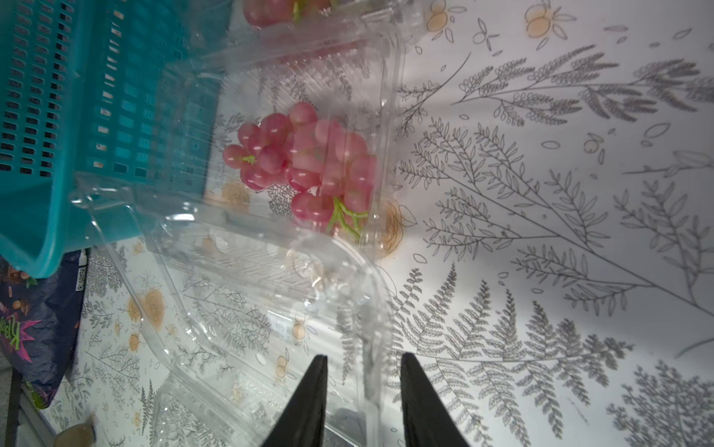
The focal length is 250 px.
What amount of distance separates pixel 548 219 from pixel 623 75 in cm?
7.1

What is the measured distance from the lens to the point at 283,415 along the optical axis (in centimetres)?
6.7

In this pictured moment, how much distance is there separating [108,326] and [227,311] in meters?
0.243

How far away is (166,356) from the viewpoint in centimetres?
27.3

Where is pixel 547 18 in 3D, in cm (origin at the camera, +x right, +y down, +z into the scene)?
(10.1, -10.4, 13.4)

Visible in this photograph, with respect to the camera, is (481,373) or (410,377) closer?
(410,377)

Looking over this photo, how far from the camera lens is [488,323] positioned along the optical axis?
141mm

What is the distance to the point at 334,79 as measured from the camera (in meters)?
0.193

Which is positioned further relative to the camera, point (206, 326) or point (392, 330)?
point (206, 326)

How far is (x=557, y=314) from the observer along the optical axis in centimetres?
12.7

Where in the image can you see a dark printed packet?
(23, 321)

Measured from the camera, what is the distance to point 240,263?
226 mm

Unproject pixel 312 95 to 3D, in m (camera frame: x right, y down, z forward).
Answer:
(-0.038, -0.097, 0.201)

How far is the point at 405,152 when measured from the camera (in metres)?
0.166

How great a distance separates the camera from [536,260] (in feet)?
0.434

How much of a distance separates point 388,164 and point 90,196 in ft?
0.667

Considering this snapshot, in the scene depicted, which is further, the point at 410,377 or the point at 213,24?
the point at 213,24

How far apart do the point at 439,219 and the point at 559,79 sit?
91 mm
